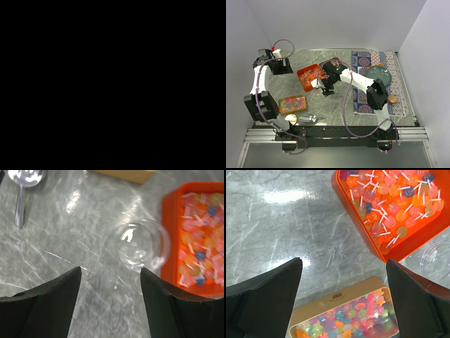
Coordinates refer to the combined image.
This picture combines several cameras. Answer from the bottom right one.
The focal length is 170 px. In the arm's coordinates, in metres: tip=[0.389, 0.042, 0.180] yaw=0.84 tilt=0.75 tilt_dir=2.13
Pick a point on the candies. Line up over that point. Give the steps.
Candies: pixel (394, 194)
Going straight down, the gripper lands at: (325, 236)
Gap right in the image ~ 0.130 m
Gap up in the image ~ 0.079 m
Image right, in the arm's axes = (cos(yaw), sin(yaw)) = (cos(0.84), sin(0.84)) = (0.667, 0.745)
Image up, in the arm's axes = (-sin(yaw), cos(yaw)) = (-0.745, 0.667)
Move = gap right * image right + gap up * image up = 0.130 * (0.667, 0.745) + 0.079 * (-0.745, 0.667) = (0.028, 0.150) m
Goal = tip + move = (0.389, 0.042) + (0.028, 0.150) = (0.417, 0.192) m
Distance to move = sqrt(0.028**2 + 0.150**2) = 0.153 m
Lined up before the move (within 0.02 m)? 0.153 >= 0.02, so no
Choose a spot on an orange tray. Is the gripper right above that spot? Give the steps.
Orange tray: pixel (336, 181)
Going straight down, the gripper lands at: (325, 236)
Gap right in the image ~ 0.013 m
Gap up in the image ~ 0.090 m
Image right, in the arm's axes = (cos(yaw), sin(yaw)) = (cos(0.84), sin(0.84)) = (0.667, 0.745)
Image up, in the arm's axes = (-sin(yaw), cos(yaw)) = (-0.745, 0.667)
Move = gap right * image right + gap up * image up = 0.013 * (0.667, 0.745) + 0.090 * (-0.745, 0.667) = (-0.058, 0.070) m
Goal = tip + move = (0.389, 0.042) + (-0.058, 0.070) = (0.331, 0.112) m
Distance to move = sqrt((-0.058)**2 + 0.070**2) = 0.091 m
Lined up (within 0.02 m)? 0.091 >= 0.02, so no
